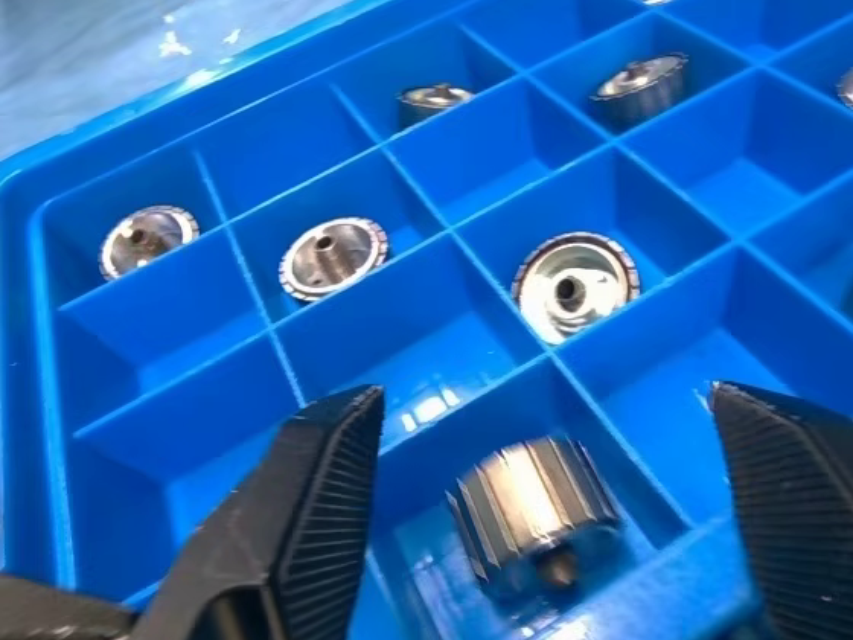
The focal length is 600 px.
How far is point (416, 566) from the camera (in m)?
0.15
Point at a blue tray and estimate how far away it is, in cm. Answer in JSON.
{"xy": [733, 282], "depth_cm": 15.9}
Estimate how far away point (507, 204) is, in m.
0.17
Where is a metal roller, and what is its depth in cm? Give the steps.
Position in the image: (536, 517)
Opposite edges: (499, 450), (569, 589)
Size in the image = √((569 - 499)² + (589 - 450)²) = 156 px
Real size ≈ 3.4 cm
Depth = focal length · real size / size in the image = 600 · 3.4 / 156 = 13.1 cm
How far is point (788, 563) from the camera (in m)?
0.08
